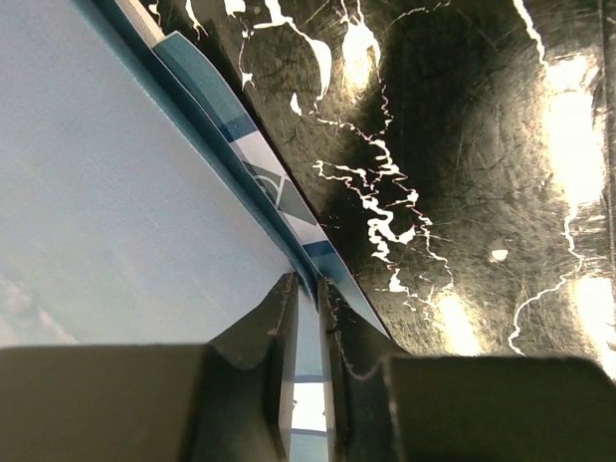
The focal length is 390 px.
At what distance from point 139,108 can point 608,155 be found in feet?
0.445

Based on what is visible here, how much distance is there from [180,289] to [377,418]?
155mm

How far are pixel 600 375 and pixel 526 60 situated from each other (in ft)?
0.252

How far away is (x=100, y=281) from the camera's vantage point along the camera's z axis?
0.695 ft

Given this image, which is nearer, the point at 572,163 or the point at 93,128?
the point at 572,163

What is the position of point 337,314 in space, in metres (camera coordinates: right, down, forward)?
(0.008, 0.023, 0.107)

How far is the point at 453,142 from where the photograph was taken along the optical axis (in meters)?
0.102

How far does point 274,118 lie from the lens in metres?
0.116

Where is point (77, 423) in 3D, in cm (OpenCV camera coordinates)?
(-1.8, 1.5, 3.0)

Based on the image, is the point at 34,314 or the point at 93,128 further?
the point at 34,314

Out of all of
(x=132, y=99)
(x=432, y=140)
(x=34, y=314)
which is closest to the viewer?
(x=432, y=140)

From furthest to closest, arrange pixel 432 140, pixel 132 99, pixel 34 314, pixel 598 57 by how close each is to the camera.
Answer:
pixel 34 314
pixel 132 99
pixel 432 140
pixel 598 57

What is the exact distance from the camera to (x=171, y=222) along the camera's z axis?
160 millimetres

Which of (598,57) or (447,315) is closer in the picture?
(598,57)

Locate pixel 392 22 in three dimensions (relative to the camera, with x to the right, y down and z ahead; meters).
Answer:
(0.020, -0.049, 0.090)

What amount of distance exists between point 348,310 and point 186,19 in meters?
0.092

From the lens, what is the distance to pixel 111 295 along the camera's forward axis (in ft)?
0.712

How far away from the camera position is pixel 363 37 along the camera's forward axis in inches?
3.72

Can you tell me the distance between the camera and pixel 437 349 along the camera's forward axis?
0.499 feet

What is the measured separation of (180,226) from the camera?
160mm

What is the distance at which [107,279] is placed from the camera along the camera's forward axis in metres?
0.208

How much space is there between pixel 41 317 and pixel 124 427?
30.4 cm

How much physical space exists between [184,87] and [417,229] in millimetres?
84
